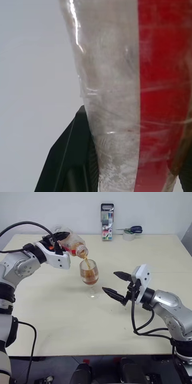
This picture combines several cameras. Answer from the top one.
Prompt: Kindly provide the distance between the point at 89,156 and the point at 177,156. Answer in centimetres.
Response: They're about 3.1 cm apart.

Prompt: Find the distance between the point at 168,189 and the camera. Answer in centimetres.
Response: Around 7.9 cm.

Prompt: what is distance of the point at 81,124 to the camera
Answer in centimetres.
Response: Somewhere near 7.3 cm.

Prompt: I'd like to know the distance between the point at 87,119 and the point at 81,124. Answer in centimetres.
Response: About 0.4 cm, straight-line.

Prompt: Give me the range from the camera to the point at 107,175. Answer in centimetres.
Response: Close to 7.8 cm.

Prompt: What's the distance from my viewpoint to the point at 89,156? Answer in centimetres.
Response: The point at 89,156 sits about 6.4 cm away.

